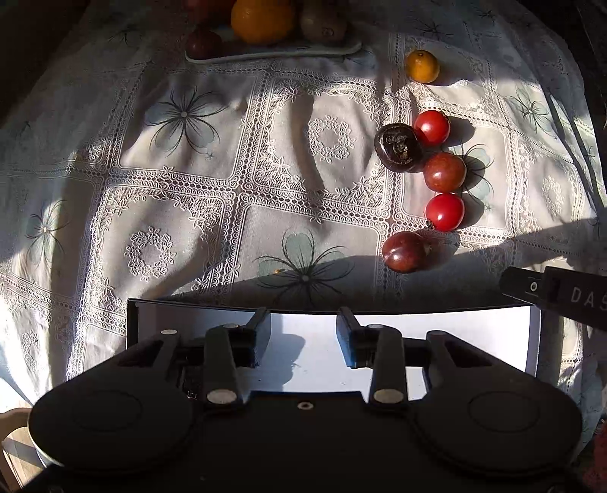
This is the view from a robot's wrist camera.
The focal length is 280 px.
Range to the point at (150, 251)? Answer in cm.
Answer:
20.8 centimeters.
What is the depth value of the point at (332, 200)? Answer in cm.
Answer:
23.8 centimeters.
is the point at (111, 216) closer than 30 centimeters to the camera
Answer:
Yep.
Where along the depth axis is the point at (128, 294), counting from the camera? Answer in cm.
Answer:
19.9 centimeters.
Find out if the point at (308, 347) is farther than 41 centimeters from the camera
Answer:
Nope.
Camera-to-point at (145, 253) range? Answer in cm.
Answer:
20.8 centimeters.
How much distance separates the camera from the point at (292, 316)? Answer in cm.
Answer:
20.8 centimeters.
